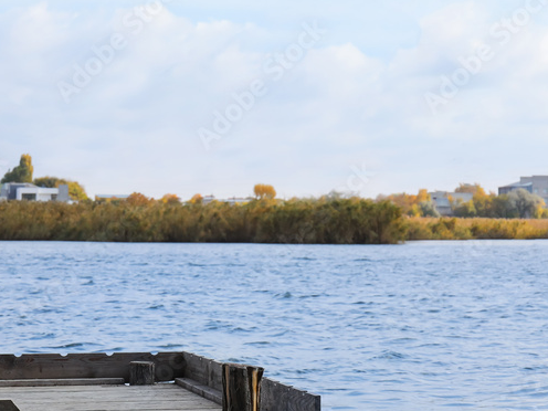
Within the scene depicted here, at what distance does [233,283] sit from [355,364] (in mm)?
24059

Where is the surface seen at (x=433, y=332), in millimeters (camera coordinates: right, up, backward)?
(4524, -3608, -29628)

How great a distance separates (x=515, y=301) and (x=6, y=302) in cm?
1934

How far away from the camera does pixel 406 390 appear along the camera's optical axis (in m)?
18.8

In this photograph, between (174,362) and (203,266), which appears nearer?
(174,362)

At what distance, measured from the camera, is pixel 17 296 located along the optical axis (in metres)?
37.8

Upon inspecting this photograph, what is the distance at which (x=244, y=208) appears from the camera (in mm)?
75125

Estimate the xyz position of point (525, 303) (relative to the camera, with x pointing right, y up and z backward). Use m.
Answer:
(9.43, -3.71, -39.59)

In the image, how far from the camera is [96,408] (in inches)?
327

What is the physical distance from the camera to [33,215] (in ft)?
255

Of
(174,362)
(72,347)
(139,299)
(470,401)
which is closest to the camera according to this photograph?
(174,362)

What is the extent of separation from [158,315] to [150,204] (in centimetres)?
4690

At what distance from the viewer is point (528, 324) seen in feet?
106

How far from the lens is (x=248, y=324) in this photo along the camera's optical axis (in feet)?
99.4

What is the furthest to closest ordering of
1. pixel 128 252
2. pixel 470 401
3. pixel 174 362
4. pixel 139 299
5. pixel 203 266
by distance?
pixel 128 252 > pixel 203 266 > pixel 139 299 > pixel 470 401 > pixel 174 362

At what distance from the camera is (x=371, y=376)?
20340mm

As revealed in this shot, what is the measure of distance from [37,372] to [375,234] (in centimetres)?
6669

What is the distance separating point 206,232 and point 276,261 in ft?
58.6

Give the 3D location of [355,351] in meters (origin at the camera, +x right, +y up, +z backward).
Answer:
(1.90, -3.44, -24.31)

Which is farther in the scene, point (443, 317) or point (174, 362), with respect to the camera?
point (443, 317)

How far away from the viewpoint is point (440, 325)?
31617 mm

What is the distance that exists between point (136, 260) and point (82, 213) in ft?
64.9

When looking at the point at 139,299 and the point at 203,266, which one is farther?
the point at 203,266
